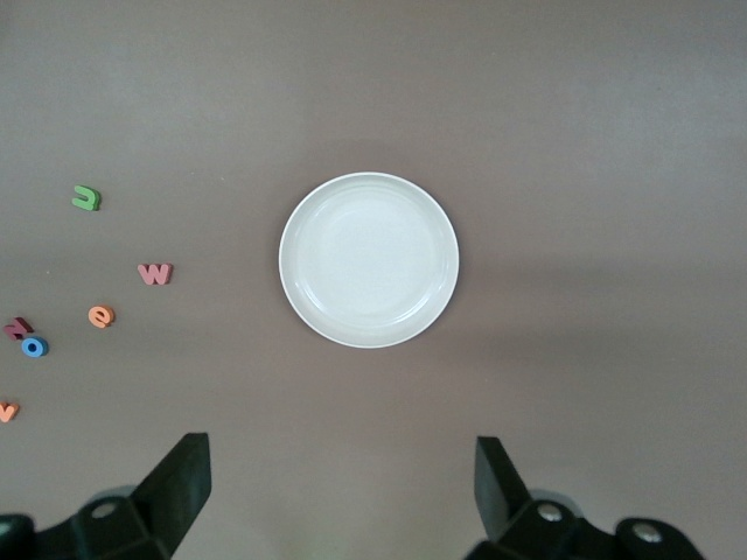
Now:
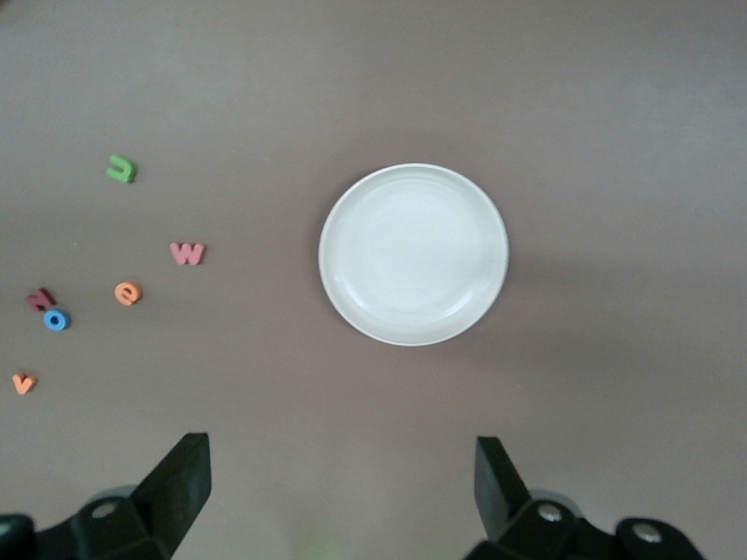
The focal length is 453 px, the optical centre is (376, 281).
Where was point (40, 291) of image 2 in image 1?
[16, 320]
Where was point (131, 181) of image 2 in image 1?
[96, 209]
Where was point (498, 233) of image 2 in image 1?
[450, 234]
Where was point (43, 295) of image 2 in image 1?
[20, 324]
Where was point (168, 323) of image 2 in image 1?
[142, 342]
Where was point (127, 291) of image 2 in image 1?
[100, 314]
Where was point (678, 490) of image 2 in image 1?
[652, 472]
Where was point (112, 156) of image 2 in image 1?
[77, 186]
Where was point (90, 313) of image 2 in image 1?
[66, 338]
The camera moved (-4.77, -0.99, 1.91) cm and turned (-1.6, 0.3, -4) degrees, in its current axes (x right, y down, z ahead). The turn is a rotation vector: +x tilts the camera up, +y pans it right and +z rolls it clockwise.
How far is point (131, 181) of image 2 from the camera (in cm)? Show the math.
In image 1: (96, 209)
Lens distortion: small
With the camera's turn undone = (96, 209) rotated by (1.6, -0.3, 4) degrees = (97, 176)
Parallax in x = 97 - 131 = -34 px
Pixels from centre = 97 - 376 = -279 px
Depth = (focal length · move right - pixels from centre · move ahead) / parallax = (453 · (-4.77) - (-279) · 1.91) / (-34) = (-2160.81 - (-532.89)) / (-34) = -1627.92 / (-34) = 47.9 cm
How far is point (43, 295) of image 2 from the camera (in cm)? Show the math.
In image 1: (20, 324)
Lens distortion: small
With the camera's turn undone = (20, 324) rotated by (1.6, -0.3, 4) degrees = (15, 286)
Parallax in x = 15 - 43 = -28 px
Pixels from centre = 15 - 376 = -361 px
Depth = (focal length · move right - pixels from centre · move ahead) / parallax = (453 · (-4.77) - (-361) · 1.91) / (-28) = (-2160.81 - (-689.51)) / (-28) = -1471.3 / (-28) = 52.5 cm
